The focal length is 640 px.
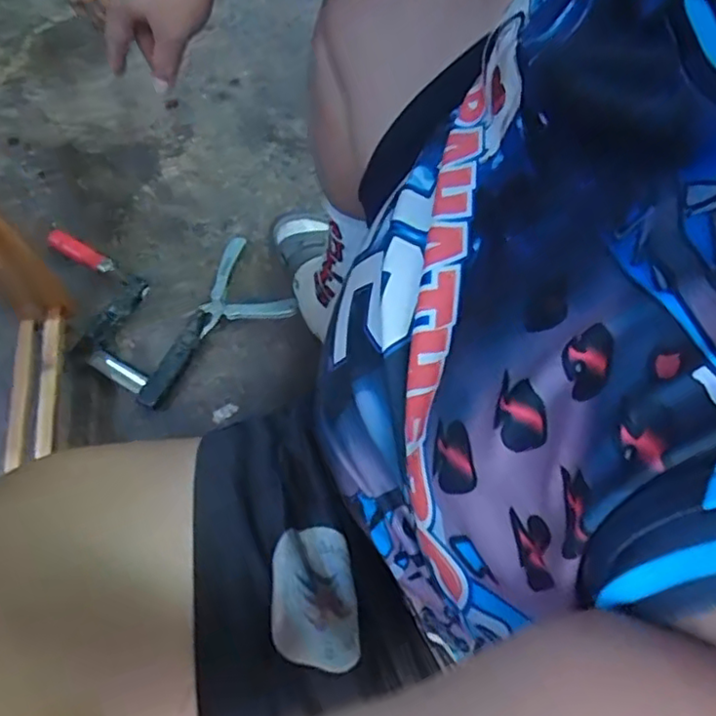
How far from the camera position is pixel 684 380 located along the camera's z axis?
0.469 feet

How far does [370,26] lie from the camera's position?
534mm

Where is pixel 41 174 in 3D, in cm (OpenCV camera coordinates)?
(-48.2, -28.0, 97.7)

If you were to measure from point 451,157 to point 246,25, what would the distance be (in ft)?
3.07

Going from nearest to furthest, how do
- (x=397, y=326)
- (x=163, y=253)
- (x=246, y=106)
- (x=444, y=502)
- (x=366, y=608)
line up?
1. (x=444, y=502)
2. (x=397, y=326)
3. (x=366, y=608)
4. (x=163, y=253)
5. (x=246, y=106)

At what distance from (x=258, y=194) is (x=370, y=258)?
0.67 meters

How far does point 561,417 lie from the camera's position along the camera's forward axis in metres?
0.18

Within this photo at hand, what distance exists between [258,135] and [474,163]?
0.80m

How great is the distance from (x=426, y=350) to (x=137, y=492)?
0.728 feet

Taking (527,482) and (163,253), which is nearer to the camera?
(527,482)

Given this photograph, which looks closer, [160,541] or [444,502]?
[444,502]

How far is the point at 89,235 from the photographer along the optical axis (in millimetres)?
949

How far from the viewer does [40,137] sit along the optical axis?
1.02m

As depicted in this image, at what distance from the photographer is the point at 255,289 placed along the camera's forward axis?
0.92m

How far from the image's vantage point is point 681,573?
130 millimetres

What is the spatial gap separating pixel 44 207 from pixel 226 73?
37.3 cm

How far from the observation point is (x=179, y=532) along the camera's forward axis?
0.37 m

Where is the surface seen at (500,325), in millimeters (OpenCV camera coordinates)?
(52, -12, 234)

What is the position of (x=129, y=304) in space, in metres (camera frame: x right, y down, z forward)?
(-0.324, -0.075, 0.909)

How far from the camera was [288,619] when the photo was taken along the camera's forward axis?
1.106 feet

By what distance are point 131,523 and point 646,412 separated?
0.31 meters

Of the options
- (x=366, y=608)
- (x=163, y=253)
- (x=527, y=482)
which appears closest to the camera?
(x=527, y=482)

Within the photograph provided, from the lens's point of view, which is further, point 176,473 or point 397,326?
point 176,473
